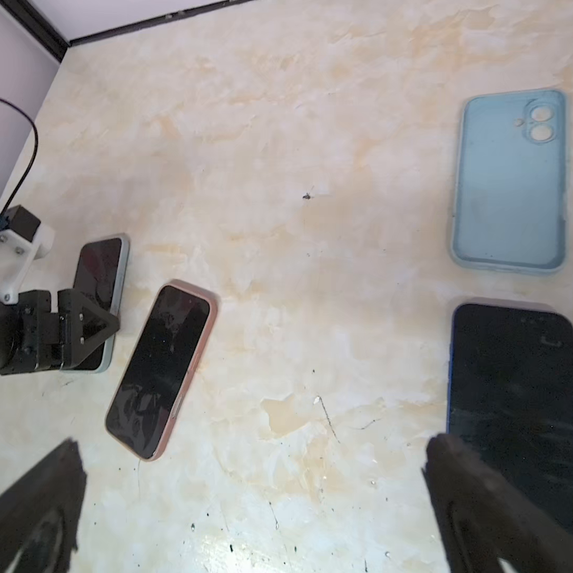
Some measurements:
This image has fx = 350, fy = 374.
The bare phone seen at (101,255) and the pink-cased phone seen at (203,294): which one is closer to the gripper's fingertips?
The pink-cased phone.

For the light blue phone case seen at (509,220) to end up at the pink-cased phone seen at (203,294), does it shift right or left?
Left.

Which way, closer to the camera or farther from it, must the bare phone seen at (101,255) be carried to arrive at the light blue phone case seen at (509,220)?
Closer.

